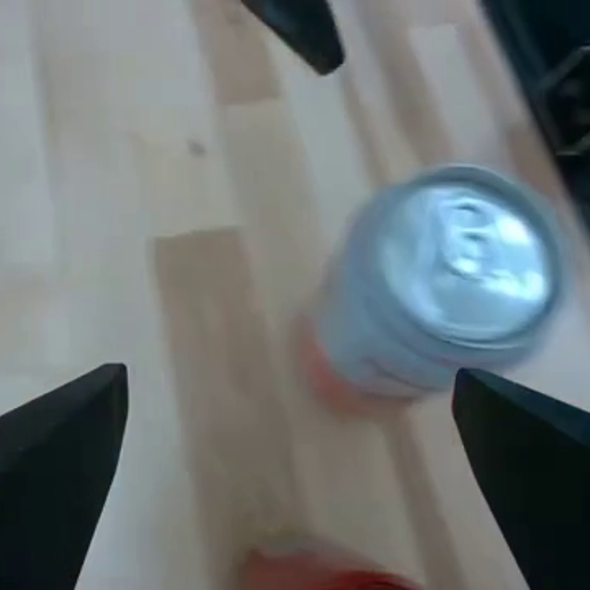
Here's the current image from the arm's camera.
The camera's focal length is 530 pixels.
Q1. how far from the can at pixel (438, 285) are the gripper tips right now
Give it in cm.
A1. About 5.8 centimeters.

